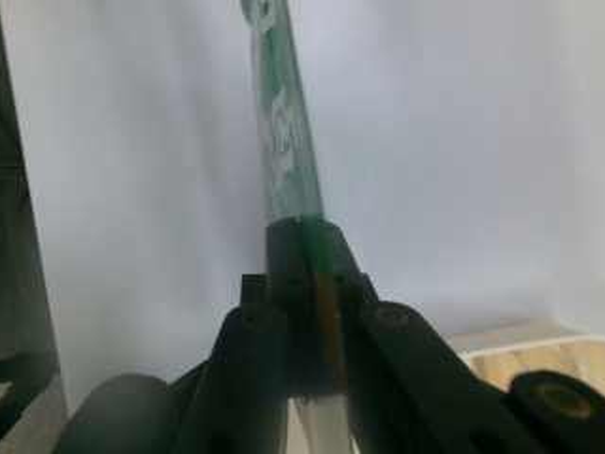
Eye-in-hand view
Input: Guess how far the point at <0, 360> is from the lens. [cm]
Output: 47.3 cm
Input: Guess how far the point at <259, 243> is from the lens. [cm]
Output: 29.7 cm
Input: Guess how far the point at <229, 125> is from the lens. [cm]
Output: 29.1 cm
